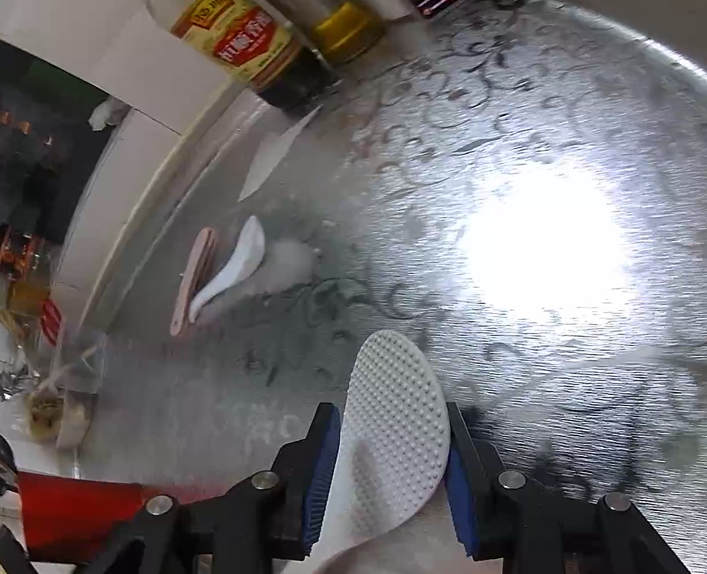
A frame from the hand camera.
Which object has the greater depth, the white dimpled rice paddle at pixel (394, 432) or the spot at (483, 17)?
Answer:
The spot at (483, 17).
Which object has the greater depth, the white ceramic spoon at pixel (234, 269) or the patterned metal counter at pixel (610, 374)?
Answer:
The white ceramic spoon.
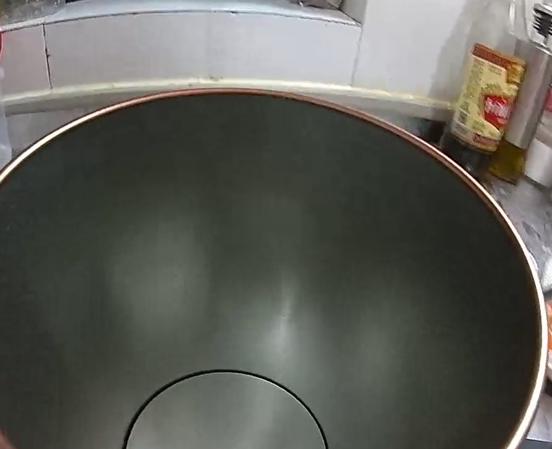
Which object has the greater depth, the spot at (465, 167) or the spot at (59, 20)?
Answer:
The spot at (465, 167).
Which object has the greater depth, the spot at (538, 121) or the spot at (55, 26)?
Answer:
The spot at (538, 121).
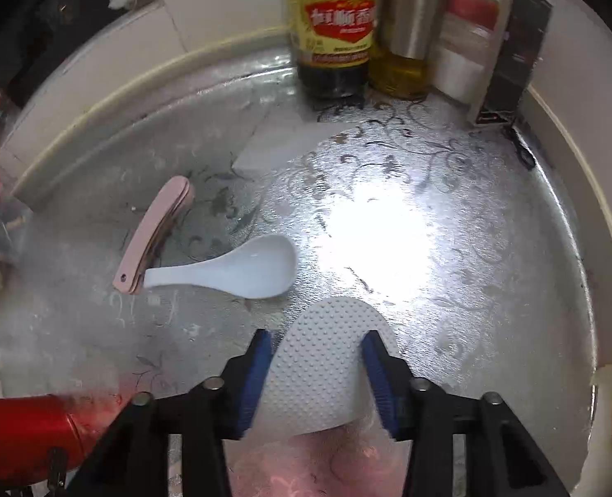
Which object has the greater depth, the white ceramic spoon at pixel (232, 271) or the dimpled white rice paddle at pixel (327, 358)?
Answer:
The white ceramic spoon.
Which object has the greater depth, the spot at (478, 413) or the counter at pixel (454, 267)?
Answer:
The counter at pixel (454, 267).
